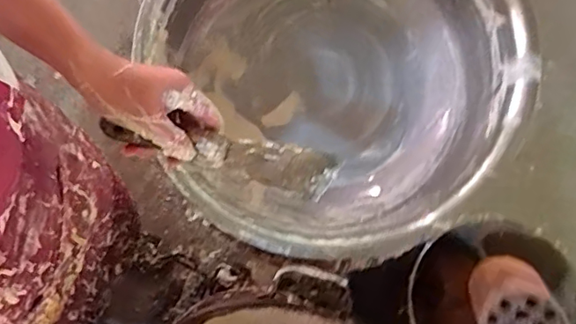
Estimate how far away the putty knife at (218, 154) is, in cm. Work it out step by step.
Edge pixels: (100, 118), (328, 185)
True size parallel to the image plane ≈ 21.6 cm
Size in pixels = √((328 - 100)² + (185 - 118)²) = 238 px
Focal length ≈ 540 px
Depth = focal length × true size / size in pixels = 540 × 21.6 / 238 = 49.0 cm
